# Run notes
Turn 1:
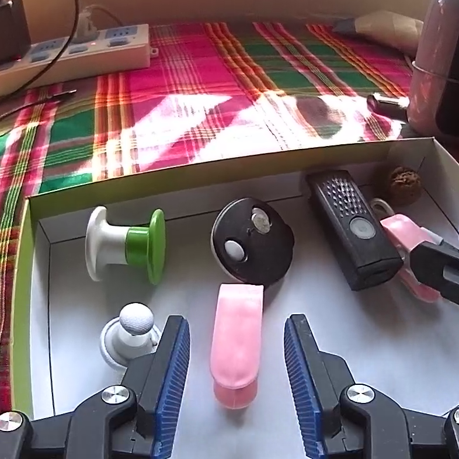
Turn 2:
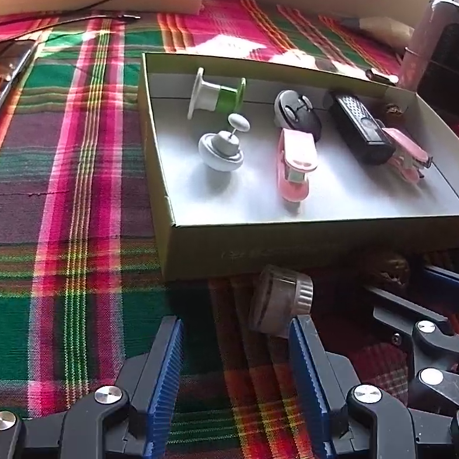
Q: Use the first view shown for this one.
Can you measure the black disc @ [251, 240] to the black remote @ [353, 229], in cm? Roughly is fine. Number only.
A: 5
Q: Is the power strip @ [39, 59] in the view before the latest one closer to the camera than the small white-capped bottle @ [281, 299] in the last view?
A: no
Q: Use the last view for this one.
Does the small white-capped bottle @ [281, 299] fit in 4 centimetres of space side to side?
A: yes
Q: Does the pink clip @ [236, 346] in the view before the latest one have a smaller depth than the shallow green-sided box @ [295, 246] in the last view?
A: yes
